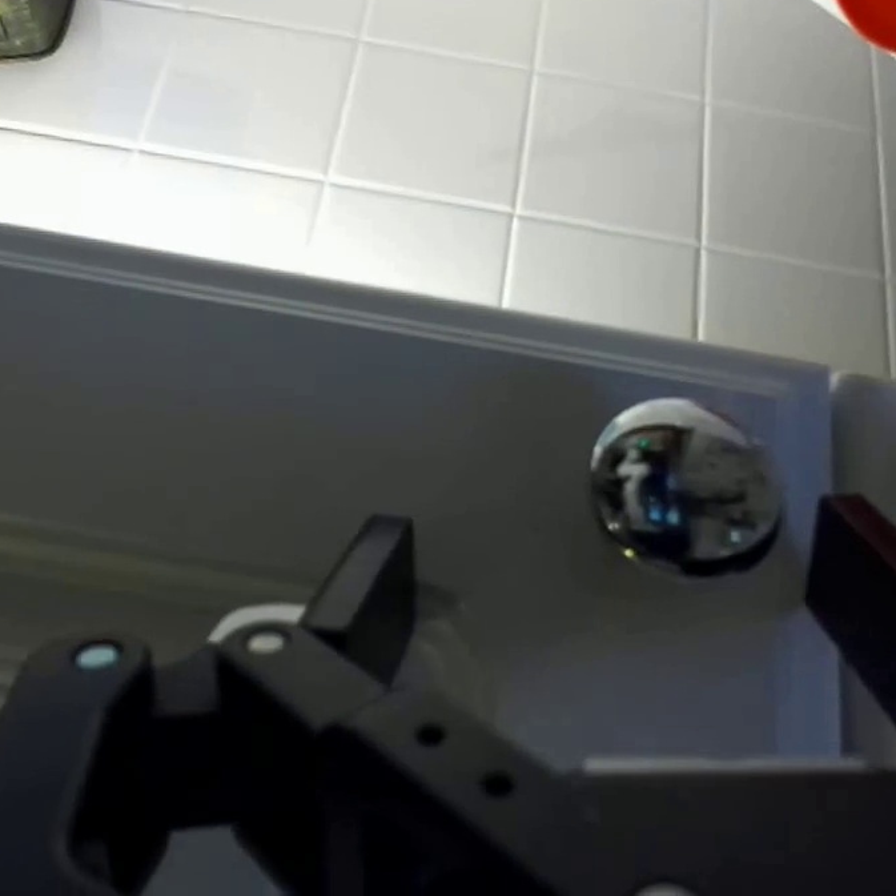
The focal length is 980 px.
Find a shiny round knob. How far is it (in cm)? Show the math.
Position in the image: (684, 485)
Opposite edges: (591, 458), (780, 515)
Size in the image = √((780 − 591)² + (515 − 458)²) = 197 px
Physical size ≈ 3.3 cm
Depth = focal length × physical size ÷ size in the image = 980 × 3.3 ÷ 197 = 16.4 cm
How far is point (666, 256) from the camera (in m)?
0.580
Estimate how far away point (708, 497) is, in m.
0.163
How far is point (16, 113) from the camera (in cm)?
58.9
